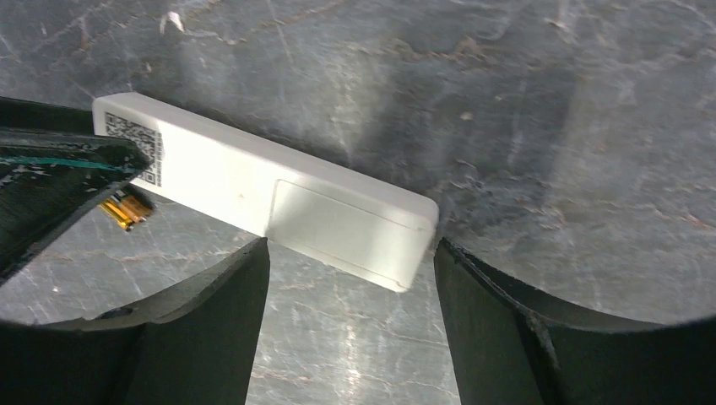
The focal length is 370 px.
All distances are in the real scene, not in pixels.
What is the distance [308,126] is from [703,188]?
0.453 ft

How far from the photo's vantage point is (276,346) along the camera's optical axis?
0.209 metres

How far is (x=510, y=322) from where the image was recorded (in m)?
0.077

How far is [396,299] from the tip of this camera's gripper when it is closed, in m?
0.040

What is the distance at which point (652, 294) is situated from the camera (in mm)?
135

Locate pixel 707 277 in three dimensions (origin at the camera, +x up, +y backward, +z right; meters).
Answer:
(-0.026, -0.127, 0.123)

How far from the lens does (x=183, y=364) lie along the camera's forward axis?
7.4 centimetres

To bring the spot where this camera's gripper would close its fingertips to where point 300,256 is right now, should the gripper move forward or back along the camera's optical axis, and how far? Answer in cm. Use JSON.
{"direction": "forward", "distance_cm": 2.8}

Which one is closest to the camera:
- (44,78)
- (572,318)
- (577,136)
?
(572,318)

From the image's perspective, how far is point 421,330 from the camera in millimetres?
174

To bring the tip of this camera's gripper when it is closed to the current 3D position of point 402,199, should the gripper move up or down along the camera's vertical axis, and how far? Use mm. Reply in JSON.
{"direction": "up", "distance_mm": 18}

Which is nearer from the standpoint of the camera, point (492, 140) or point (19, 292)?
point (492, 140)

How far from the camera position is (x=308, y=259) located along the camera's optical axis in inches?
6.96

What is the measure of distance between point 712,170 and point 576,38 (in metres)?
0.060

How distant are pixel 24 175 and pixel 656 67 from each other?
20.1 cm

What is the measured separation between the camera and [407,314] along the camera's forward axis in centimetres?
17.2

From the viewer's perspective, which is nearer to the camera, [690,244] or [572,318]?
[572,318]

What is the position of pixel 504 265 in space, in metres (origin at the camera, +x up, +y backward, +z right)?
(-0.025, -0.148, 0.060)

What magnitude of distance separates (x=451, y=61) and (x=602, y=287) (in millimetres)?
103

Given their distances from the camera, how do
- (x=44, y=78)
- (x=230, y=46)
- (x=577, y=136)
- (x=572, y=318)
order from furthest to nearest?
(x=44, y=78) → (x=230, y=46) → (x=577, y=136) → (x=572, y=318)

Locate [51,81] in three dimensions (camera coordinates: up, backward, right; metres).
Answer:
(0.061, -0.180, -0.151)

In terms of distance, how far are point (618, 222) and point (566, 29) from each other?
6.9 centimetres

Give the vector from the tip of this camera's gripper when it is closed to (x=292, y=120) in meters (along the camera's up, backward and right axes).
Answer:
(0.051, 0.000, -0.025)

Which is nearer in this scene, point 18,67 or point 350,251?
point 350,251

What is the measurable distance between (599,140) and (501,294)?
7.0cm

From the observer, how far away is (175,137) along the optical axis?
0.469 feet

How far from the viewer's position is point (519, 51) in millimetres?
117
